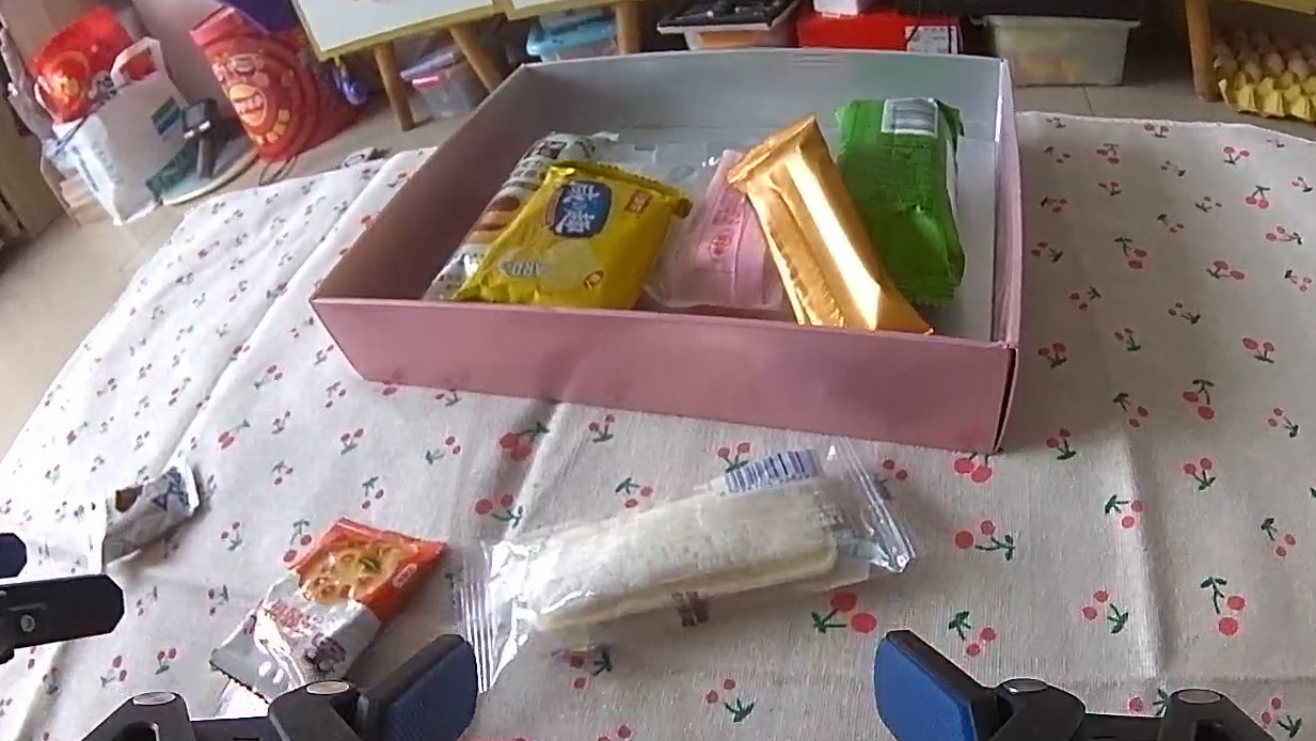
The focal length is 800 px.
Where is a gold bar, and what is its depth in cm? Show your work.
Position in the image: (820, 242)
Opposite edges: (778, 274), (863, 227)
Span in the image = √((863 - 778)² + (274 - 227)²) = 97 px
Actual span ≈ 3.2 cm
Distance from the camera = focal length · actual span / span in the image = 800 · 3.2 / 97 = 26.4 cm
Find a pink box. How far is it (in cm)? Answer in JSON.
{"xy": [665, 365], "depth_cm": 24.3}
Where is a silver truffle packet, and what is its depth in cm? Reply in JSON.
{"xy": [153, 509], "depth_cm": 27.8}
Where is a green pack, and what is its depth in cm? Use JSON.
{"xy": [900, 200], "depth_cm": 24.7}
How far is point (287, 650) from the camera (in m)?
0.21
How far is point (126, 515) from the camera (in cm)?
27.4
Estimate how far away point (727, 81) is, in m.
0.36
